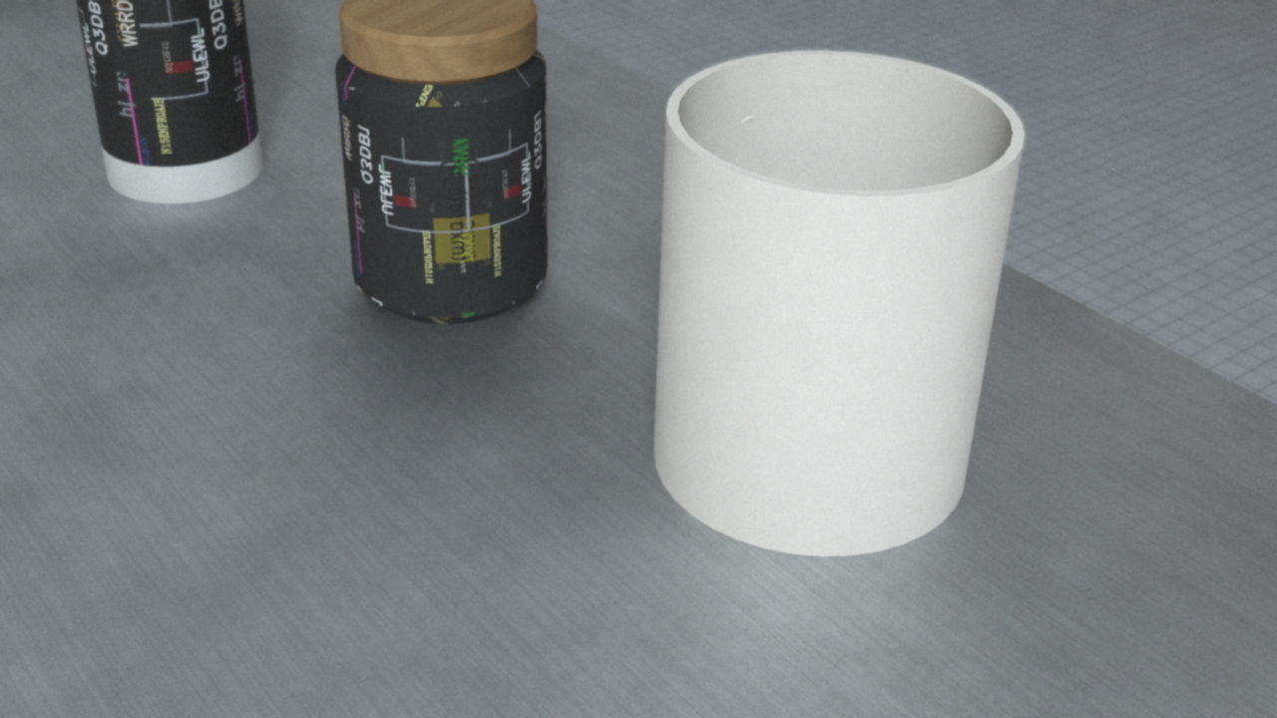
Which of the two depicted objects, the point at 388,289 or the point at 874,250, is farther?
the point at 388,289

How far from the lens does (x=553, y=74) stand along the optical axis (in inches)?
27.08

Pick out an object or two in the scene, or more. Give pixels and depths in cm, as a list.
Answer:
- mug [827, 294]: 36.8 cm

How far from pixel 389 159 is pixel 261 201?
0.407 ft

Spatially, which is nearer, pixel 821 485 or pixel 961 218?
pixel 961 218

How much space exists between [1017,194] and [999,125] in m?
1.691

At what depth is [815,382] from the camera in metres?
0.382

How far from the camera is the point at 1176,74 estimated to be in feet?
7.894

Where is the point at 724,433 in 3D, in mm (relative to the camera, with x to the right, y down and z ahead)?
(22, 19, 401)

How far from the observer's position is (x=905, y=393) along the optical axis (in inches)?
15.22

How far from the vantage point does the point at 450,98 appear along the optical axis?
0.460m

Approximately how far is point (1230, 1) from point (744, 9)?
86.2 centimetres

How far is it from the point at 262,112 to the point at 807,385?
13.68 inches

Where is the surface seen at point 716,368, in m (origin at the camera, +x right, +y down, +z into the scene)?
(0.020, 0.002, 0.394)

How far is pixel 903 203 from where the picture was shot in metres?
0.356

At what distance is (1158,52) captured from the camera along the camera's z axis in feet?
8.148

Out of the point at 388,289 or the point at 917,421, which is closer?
the point at 917,421

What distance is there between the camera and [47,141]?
61.7 cm
